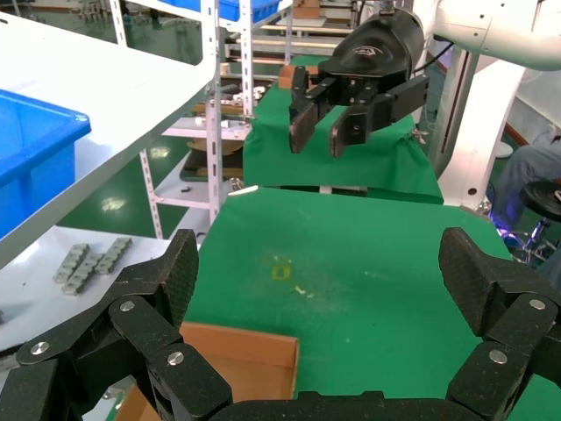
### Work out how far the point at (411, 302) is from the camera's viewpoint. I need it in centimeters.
62.0 cm

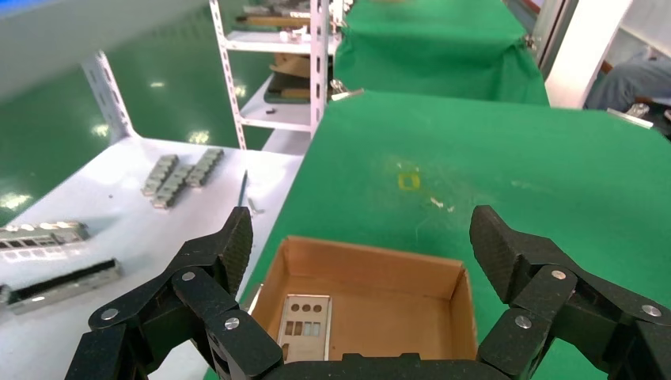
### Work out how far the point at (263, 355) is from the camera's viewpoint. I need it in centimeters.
7.7 cm

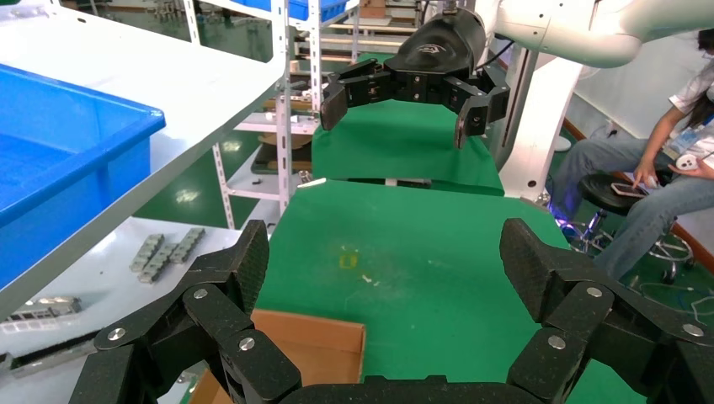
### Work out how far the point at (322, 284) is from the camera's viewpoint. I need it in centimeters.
62.0 cm

